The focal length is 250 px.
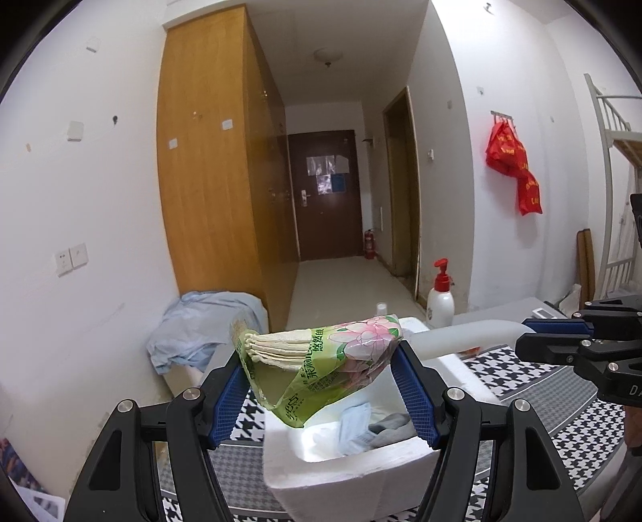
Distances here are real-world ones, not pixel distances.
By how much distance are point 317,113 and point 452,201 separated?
9.459ft

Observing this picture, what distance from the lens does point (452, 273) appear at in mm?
1567

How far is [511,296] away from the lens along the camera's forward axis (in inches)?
54.81

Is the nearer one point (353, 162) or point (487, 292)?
point (487, 292)

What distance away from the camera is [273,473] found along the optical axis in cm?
11.5

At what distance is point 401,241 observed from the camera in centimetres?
279.0

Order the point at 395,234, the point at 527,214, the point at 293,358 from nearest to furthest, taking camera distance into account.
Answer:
the point at 293,358 → the point at 527,214 → the point at 395,234

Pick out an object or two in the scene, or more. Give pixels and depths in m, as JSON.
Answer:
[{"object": "green tissue pack", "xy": [321, 361], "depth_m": 0.093}, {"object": "white foam box", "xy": [349, 473], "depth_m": 0.113}]

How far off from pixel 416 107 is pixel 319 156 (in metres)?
2.085

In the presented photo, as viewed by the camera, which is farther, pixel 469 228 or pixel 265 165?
pixel 265 165

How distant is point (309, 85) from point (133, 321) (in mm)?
3223

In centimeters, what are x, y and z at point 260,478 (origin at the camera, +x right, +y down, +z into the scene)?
(-8.1, 25.6, 23.4)

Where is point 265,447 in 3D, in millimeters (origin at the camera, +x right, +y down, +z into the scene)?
(-39, 113, 136)

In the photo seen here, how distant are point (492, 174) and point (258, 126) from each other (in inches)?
61.29

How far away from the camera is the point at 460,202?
133.3 cm

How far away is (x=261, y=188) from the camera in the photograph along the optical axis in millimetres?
1511

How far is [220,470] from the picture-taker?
240 mm

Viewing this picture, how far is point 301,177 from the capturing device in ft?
11.595
